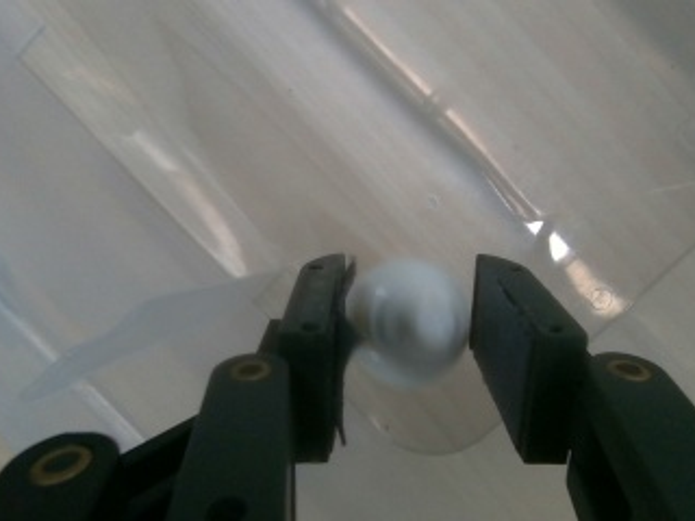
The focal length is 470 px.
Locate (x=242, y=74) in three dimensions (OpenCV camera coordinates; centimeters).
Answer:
(-3.6, -6.5, 16.5)

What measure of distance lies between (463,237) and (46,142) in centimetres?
15.4

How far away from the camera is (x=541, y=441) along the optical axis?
0.076 meters

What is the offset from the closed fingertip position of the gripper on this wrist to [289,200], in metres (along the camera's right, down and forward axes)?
(-0.033, -0.027, 0.055)

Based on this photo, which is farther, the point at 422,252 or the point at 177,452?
the point at 422,252

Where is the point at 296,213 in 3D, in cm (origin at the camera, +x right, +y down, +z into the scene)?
(-1.8, -1.6, 16.7)

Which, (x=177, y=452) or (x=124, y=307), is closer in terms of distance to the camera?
(x=177, y=452)

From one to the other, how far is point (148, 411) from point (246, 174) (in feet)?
0.311

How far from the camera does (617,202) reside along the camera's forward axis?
0.155 m

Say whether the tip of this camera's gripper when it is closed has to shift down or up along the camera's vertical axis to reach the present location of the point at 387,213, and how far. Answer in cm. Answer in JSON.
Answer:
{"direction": "up", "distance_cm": 2.3}

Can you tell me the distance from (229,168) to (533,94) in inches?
4.22

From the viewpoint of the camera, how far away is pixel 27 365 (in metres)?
0.182

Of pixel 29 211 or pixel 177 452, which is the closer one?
pixel 177 452

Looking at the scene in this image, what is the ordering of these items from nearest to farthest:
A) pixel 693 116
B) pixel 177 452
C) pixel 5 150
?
pixel 177 452
pixel 693 116
pixel 5 150

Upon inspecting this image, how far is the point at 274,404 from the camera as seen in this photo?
64 mm

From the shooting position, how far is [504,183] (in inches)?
6.25

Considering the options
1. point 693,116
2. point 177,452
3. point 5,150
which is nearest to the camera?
point 177,452

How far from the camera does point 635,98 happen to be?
0.153 metres

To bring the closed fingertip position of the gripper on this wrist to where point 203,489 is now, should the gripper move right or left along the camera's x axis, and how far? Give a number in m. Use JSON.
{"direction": "left", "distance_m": 0.029}

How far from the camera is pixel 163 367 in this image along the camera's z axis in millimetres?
176

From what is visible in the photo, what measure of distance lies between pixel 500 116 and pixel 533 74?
1.7 centimetres

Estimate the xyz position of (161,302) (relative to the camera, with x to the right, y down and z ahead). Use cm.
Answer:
(-6.7, 1.5, 17.4)

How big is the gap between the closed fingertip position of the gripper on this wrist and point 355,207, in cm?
5.9

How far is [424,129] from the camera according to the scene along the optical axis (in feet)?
0.526

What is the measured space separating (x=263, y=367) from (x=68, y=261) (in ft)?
0.455

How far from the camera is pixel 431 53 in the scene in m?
0.158

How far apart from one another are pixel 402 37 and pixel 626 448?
0.143 meters
